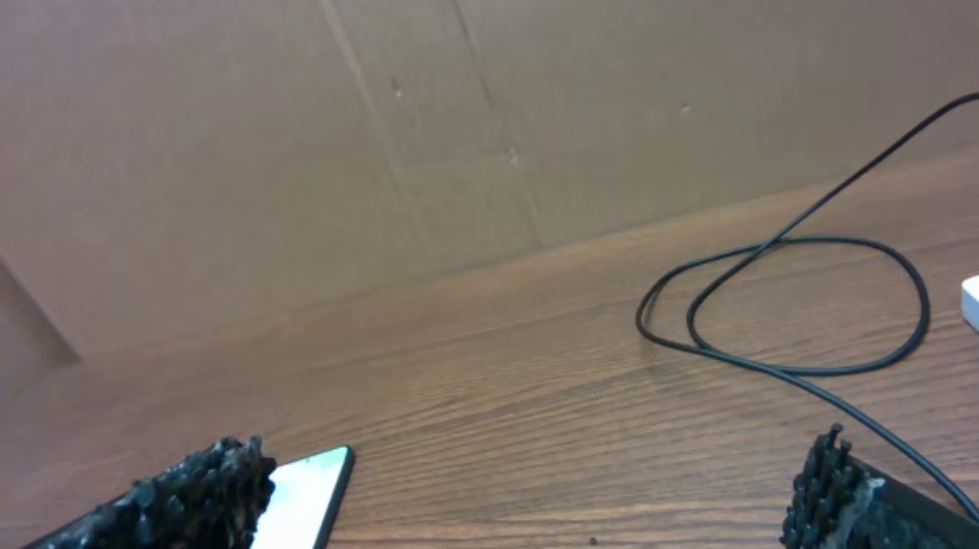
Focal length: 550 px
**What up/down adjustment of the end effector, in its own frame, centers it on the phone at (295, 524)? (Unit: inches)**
down by 9 in

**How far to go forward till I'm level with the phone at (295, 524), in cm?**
19 cm

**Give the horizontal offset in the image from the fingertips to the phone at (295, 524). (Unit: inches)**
left by 6 in

